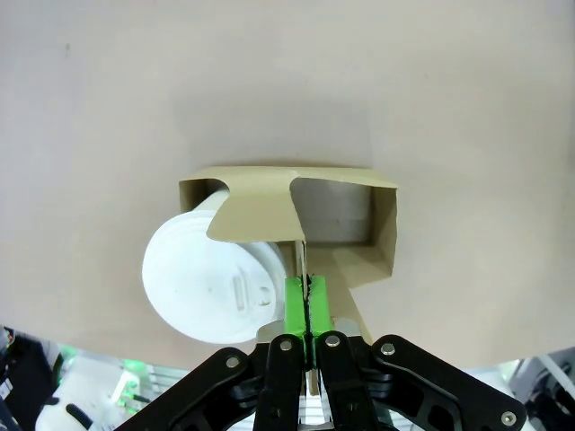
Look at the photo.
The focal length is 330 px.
**Question:** which is deeper the surface at (441,195) or the surface at (389,353)
**Answer:** surface at (441,195)

